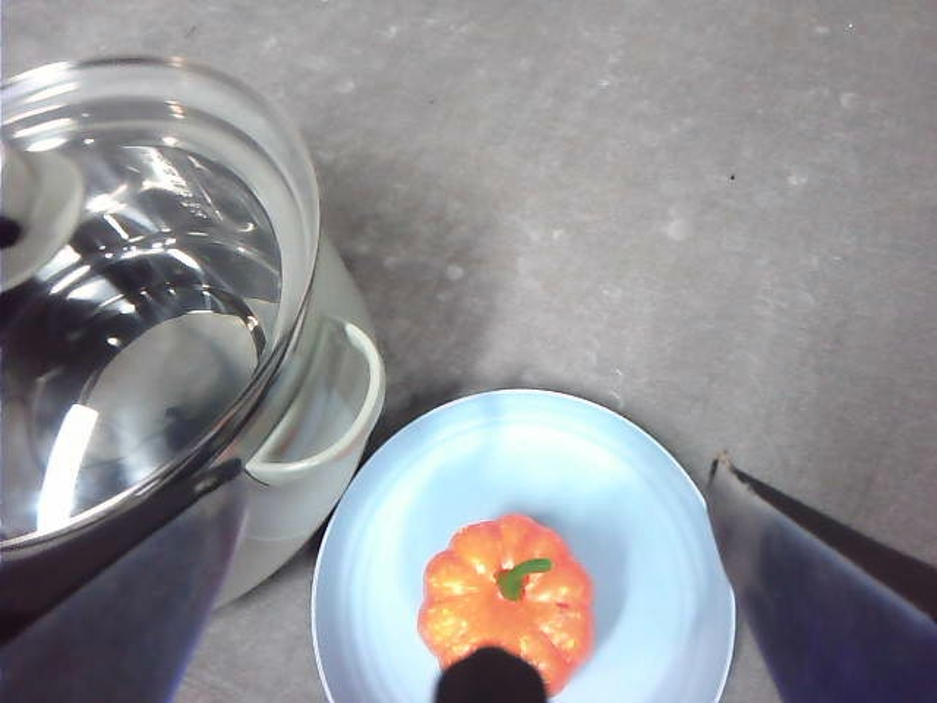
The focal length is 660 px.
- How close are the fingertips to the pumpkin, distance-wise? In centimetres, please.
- Roughly 17 cm.
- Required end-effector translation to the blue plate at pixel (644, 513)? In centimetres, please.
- The blue plate is 9 cm right, 13 cm down and 17 cm forward.
